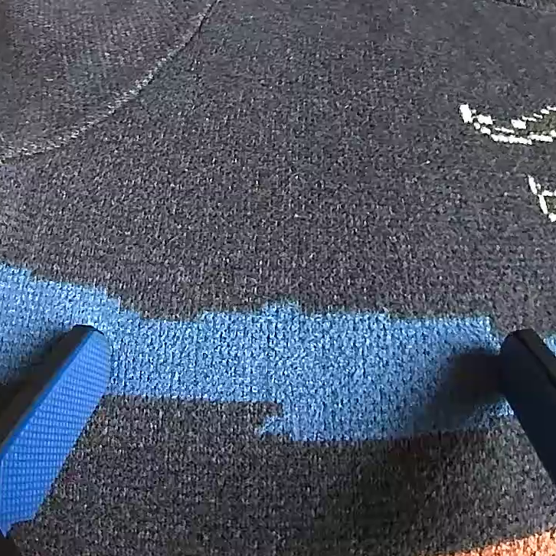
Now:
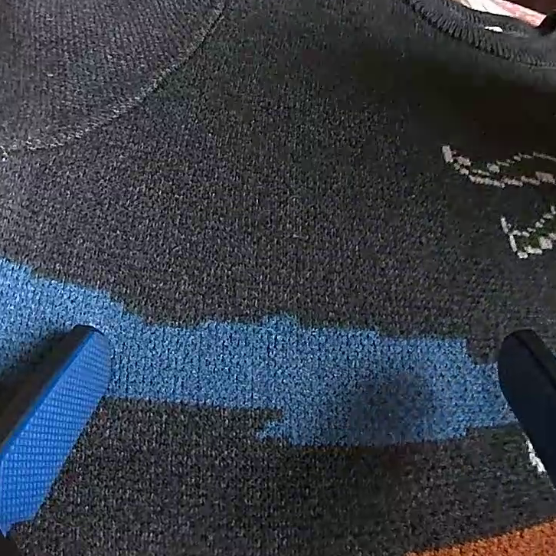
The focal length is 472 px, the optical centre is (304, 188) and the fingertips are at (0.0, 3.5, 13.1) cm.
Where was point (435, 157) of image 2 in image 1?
[452, 118]
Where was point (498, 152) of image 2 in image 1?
[523, 107]
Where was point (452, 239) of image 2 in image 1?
[473, 206]
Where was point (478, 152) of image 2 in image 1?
[500, 109]
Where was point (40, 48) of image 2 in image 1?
[40, 55]
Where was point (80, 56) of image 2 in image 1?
[78, 57]
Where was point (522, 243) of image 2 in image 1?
[554, 204]
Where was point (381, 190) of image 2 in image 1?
[392, 158]
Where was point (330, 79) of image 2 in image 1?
[335, 48]
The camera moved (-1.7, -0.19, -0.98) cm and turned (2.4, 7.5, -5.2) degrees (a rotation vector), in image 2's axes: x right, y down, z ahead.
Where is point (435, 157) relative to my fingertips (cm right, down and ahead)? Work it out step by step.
In image 1: (452, 118)
Lens distortion: small
Corrected for the turn = (452, 118) rotated by (-2.4, -7.5, 5.2) degrees = (391, 150)
Shift in x = 391 − 435 = -44 px
Pixels from centre = 391 − 304 = 87 px
Depth = (focal length × move right − pixels from centre × move ahead) ÷ shift = (472 × (-1.7) − 87 × (-0.98)) ÷ (-44) = (-802.4 − (-85.26)) ÷ (-44) = -717.14 ÷ (-44) = 16.3 cm
Right of the camera ≈ 4.7 cm
Down from the camera ≈ -1.1 cm
From the fingertips = (right, down, depth) − fingertips = (4.7, -1.1, 16.3) − (0.0, 3.5, 13.1) = (4.7, -4.6, 3.2) cm
Would closing now pinch that exact spot? no
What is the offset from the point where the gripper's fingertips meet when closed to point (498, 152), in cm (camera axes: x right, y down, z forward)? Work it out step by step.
In image 1: (523, 107)
Lens distortion: too large to triangulate
Estimated depth ≈ 17.9 cm
Right of the camera ≈ 7.8 cm
Down from the camera ≈ -1.5 cm
From the fingertips = (right, down, depth) − fingertips = (7.8, -1.5, 17.9) − (0.0, 3.5, 13.1) = (7.8, -5.0, 4.8) cm
Would closing now pinch that exact spot? no
